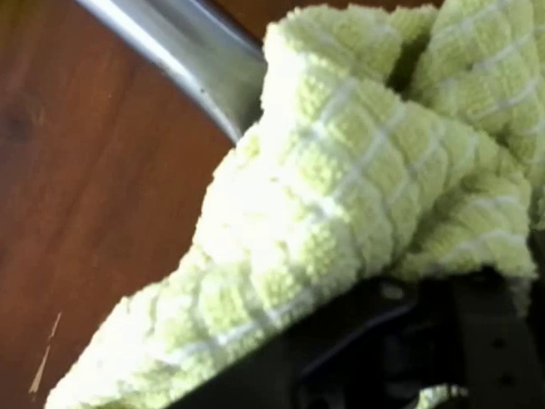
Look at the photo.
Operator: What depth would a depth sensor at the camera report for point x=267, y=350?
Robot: Roughly 106 millimeters
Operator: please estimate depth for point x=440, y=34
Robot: Roughly 130 millimeters
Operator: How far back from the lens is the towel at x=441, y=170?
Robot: Roughly 121 millimeters
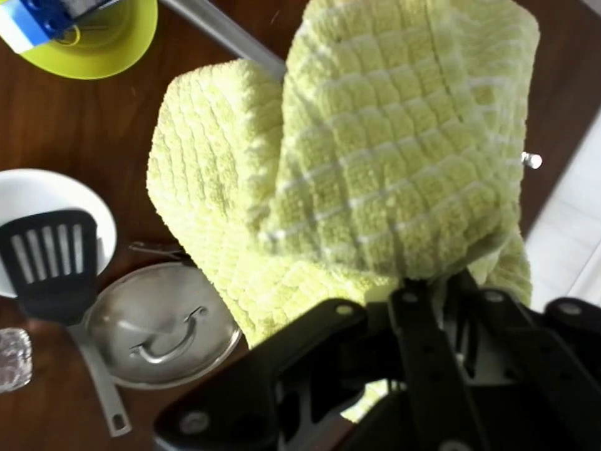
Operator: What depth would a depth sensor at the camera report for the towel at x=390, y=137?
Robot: Roughly 143 millimeters
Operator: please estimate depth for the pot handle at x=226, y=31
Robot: Roughly 367 millimeters
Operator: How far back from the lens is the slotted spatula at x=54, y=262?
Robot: Roughly 478 millimeters
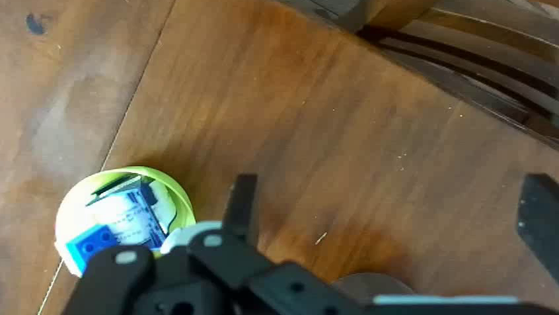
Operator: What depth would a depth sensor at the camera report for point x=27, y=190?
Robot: Roughly 468 millimeters
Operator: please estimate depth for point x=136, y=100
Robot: Roughly 444 millimeters
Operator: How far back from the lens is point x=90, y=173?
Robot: Roughly 463 millimeters
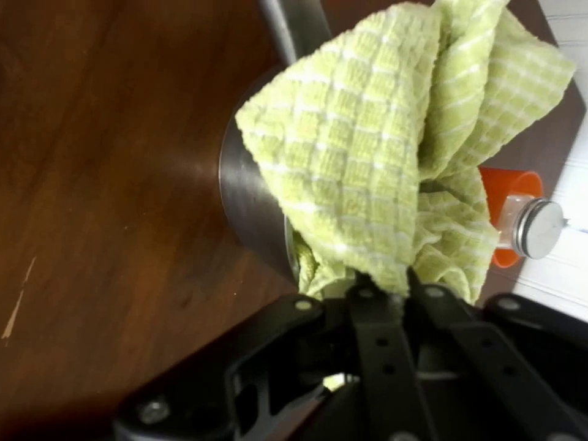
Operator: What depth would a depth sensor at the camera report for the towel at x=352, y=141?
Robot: Roughly 144 millimeters
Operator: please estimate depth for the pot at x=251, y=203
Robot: Roughly 239 millimeters
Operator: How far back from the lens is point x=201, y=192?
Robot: Roughly 258 millimeters
